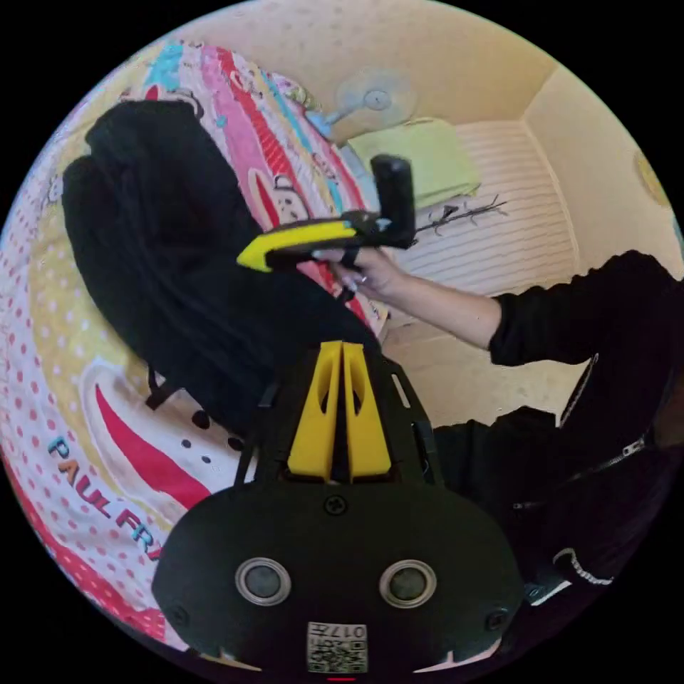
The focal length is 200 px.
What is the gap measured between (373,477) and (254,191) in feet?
1.572

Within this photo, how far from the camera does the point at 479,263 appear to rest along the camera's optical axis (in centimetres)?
219.2

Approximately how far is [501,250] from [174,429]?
10.636 ft

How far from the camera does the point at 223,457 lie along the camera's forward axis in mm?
164

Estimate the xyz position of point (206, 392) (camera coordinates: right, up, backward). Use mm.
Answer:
(-136, -41, -169)

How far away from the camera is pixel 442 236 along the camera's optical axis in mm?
2126

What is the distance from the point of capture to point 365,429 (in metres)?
0.074

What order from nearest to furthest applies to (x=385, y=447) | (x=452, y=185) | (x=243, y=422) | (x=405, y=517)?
(x=405, y=517) < (x=385, y=447) < (x=243, y=422) < (x=452, y=185)

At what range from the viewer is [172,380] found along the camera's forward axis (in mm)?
144

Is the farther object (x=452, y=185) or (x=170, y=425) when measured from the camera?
(x=452, y=185)

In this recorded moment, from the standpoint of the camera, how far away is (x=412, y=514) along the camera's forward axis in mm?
42

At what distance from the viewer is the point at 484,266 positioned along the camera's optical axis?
219.1 centimetres

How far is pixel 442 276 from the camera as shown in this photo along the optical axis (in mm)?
2440

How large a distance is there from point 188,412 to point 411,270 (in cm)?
276.0

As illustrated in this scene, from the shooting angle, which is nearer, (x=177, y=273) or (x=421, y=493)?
(x=421, y=493)

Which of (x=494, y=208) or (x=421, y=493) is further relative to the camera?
(x=494, y=208)

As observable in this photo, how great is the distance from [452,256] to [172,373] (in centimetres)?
290.3

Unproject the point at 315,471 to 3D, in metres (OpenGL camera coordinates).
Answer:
(-0.009, -0.041, -0.060)

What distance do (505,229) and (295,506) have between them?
3.203 m

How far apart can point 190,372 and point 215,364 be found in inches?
1.10

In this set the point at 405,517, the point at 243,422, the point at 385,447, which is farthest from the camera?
the point at 243,422

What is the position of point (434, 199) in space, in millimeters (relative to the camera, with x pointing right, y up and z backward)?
(994, 1662, -1718)

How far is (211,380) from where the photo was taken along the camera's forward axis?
0.578 ft
